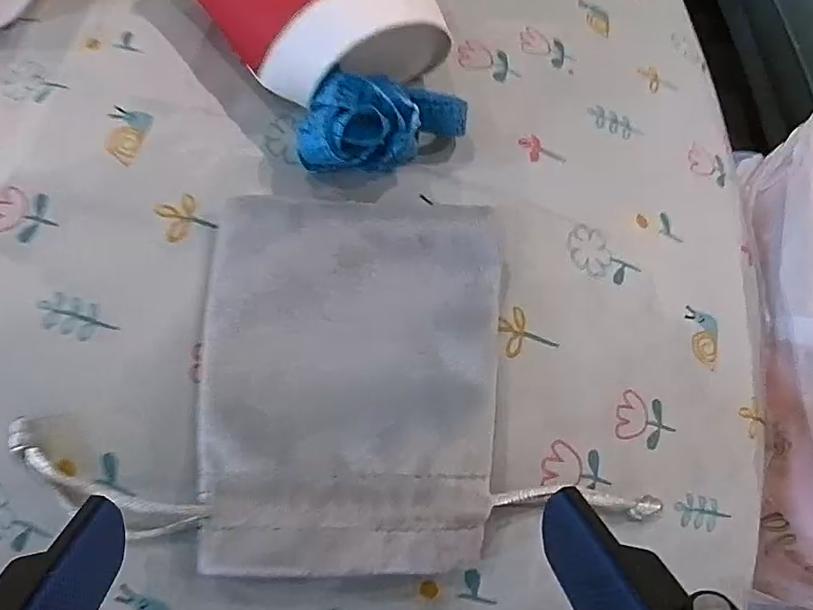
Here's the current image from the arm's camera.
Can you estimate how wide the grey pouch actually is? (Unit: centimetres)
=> 7.8 centimetres
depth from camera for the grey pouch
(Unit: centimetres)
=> 14.0 centimetres
